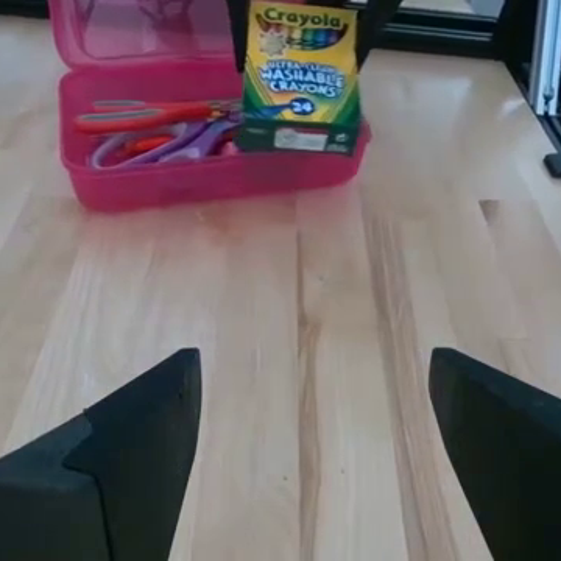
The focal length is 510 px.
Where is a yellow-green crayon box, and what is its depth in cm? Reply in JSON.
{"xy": [303, 84], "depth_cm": 29.9}
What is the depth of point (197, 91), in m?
0.426
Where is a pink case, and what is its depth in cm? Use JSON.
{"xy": [142, 47], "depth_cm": 42.5}
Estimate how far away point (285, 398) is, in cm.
26.3
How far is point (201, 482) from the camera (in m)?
0.231
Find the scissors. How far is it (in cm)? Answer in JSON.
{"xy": [122, 116], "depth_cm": 36.3}
